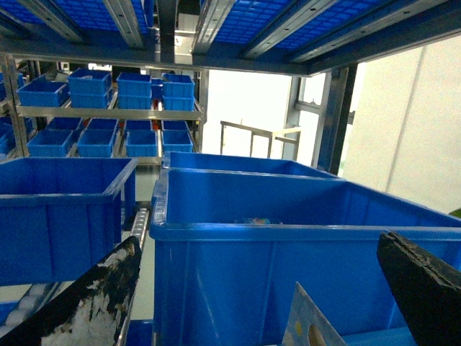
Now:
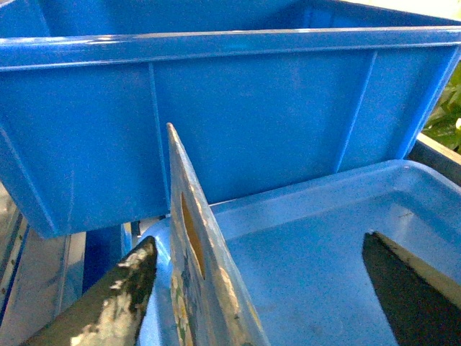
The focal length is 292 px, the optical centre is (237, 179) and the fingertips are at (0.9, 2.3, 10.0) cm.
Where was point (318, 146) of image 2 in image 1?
[372, 304]
